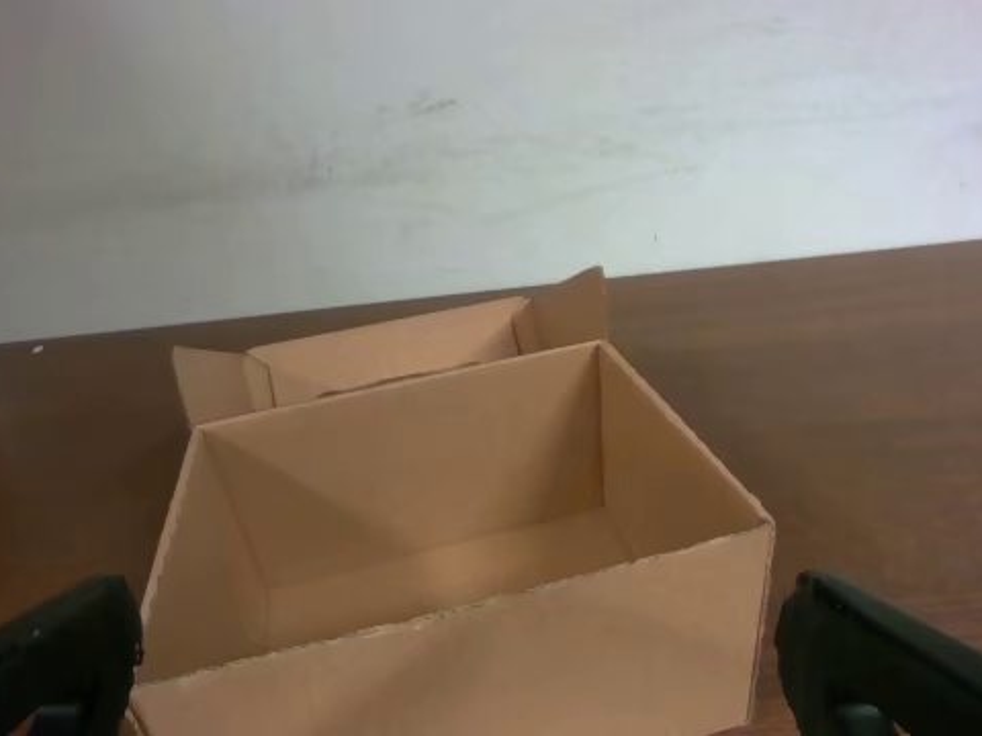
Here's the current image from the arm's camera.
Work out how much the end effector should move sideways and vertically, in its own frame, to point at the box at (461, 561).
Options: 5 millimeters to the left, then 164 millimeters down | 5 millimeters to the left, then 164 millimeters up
5 millimeters to the left, then 164 millimeters down
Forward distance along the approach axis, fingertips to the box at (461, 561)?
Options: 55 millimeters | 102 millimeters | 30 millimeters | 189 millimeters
189 millimeters
